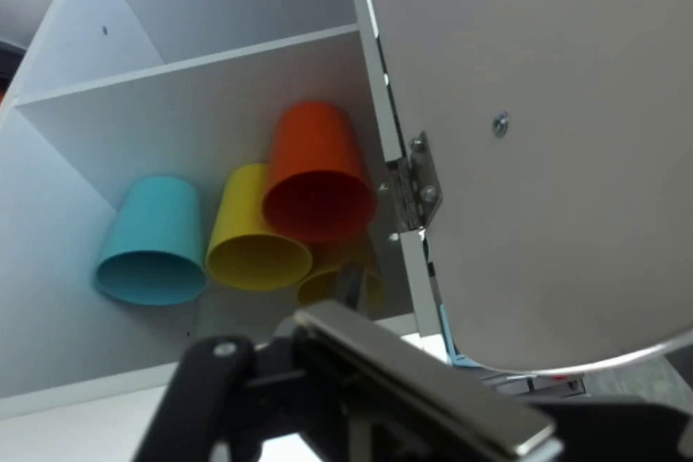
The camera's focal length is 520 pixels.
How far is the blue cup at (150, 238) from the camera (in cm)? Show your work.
Real span ≈ 10.0 cm
Opposite edges: (150, 176), (150, 304)
Apparent span = 304 - 176 = 128 px
Distance from the camera = focal length * real span / apparent span = 520 * 10.0 / 128 = 40.6 cm
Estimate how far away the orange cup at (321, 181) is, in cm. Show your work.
Real span ≈ 10.1 cm
Opposite edges: (313, 242), (333, 106)
Apparent span = sqrt((333 - 313)^2 + (242 - 106)^2) = 137 px
Distance from the camera = focal length * real span / apparent span = 520 * 10.1 / 137 = 38.3 cm
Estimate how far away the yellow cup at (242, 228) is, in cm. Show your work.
Real span ≈ 8.5 cm
Opposite edges: (224, 191), (272, 288)
Apparent span = sqrt((272 - 224)^2 + (288 - 191)^2) = 108 px
Distance from the camera = focal length * real span / apparent span = 520 * 8.5 / 108 = 40.9 cm
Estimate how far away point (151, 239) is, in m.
0.372
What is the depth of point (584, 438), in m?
0.078
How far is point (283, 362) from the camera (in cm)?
10.8
